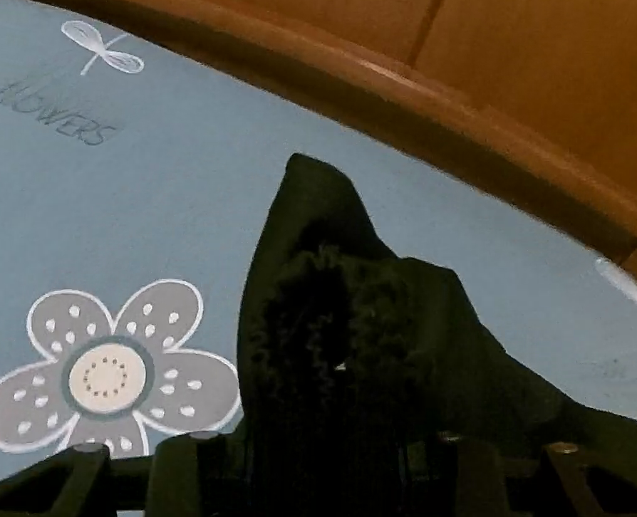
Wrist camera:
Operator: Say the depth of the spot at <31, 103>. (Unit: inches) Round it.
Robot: Roughly 16 in.
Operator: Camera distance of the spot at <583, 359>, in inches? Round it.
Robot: I'd say 15 in.
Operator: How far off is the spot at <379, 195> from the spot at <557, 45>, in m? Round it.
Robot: That's roughly 0.21 m.
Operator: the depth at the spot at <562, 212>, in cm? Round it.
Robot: Estimated at 47 cm.
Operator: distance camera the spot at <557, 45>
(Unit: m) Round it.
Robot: It's roughly 0.40 m from the lens.
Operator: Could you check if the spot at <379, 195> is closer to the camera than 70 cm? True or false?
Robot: true
